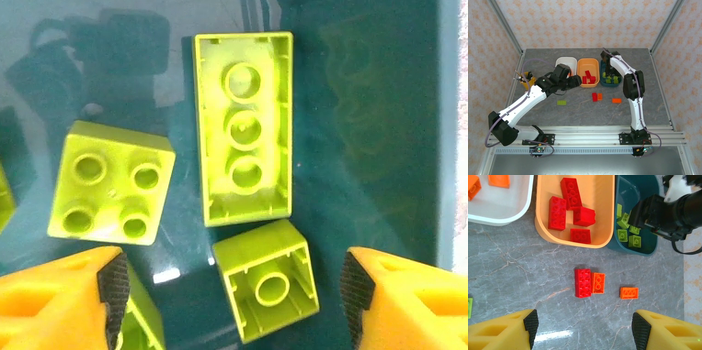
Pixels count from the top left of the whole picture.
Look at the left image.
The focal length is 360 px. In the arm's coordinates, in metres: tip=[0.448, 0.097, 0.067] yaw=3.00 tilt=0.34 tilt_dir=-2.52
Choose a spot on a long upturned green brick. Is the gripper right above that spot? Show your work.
Long upturned green brick: pixel (244, 127)
Spot straight below the gripper: (210, 210)
Offset right in the image ≈ 0.013 m
Offset up in the image ≈ 0.028 m
Image right, in the arm's axes = (cos(yaw), sin(yaw)) = (cos(3.00), sin(3.00)) = (-0.990, 0.141)
Image up, in the arm's axes = (-sin(yaw), cos(yaw)) = (-0.141, -0.990)
Move = offset right * image right + offset up * image up = 0.013 * (-0.990, 0.141) + 0.028 * (-0.141, -0.990) = (-0.017, -0.026) m
Target = tip + move = (0.448, 0.097) + (-0.017, -0.026) = (0.431, 0.071) m
Length of the move = sqrt((-0.017)^2 + (-0.026)^2) = 0.031 m
Lined up (within 0.02 m)? 0.031 >= 0.02, so no
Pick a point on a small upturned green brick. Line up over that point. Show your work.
Small upturned green brick: pixel (266, 278)
Spot straight below the gripper: (210, 210)
Offset right in the image ≈ 0.018 m
Offset up in the image ≈ -0.025 m
Image right, in the arm's axes = (cos(yaw), sin(yaw)) = (cos(3.00), sin(3.00)) = (-0.990, 0.141)
Image up, in the arm's axes = (-sin(yaw), cos(yaw)) = (-0.141, -0.990)
Move = offset right * image right + offset up * image up = 0.018 * (-0.990, 0.141) + (-0.025) * (-0.141, -0.990) = (-0.014, 0.027) m
Target = tip + move = (0.448, 0.097) + (-0.014, 0.027) = (0.434, 0.124) m
Length of the move = sqrt((-0.014)^2 + 0.027^2) = 0.030 m
Lined up to begin with (within 0.02 m)? 0.030 >= 0.02, so no
